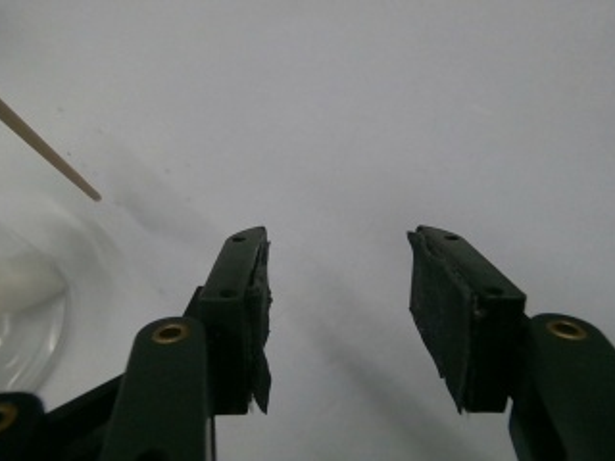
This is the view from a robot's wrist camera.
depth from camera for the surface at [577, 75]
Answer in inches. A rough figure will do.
Approx. 8 inches.

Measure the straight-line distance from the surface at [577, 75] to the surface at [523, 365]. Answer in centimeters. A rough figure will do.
Approx. 19 centimeters.

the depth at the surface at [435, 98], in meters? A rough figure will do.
Approx. 0.20 meters.

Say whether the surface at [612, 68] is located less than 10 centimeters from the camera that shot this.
Nope.

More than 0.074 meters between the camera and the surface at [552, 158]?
Yep.

